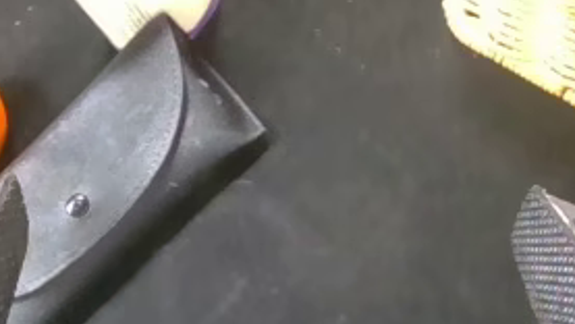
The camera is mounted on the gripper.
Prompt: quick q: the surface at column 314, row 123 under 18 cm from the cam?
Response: No

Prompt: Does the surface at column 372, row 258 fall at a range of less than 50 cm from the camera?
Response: Yes

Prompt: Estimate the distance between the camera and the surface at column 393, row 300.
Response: 25.0 cm

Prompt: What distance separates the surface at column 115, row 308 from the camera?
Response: 28.2 cm

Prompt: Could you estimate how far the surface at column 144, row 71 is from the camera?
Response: 29.2 cm

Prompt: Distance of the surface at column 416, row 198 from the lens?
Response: 26.8 cm

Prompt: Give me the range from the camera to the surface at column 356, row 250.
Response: 26.4 cm

